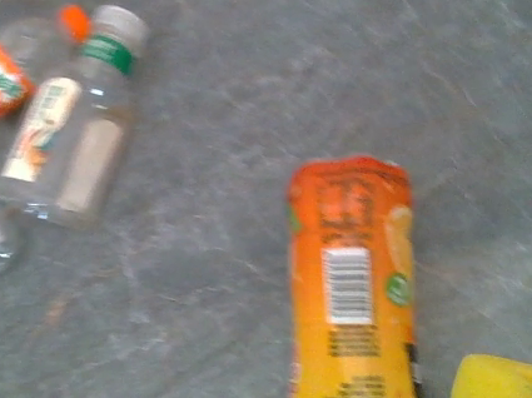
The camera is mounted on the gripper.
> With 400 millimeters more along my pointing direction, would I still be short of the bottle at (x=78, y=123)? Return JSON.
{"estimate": false}
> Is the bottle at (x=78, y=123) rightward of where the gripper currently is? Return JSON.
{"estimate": false}
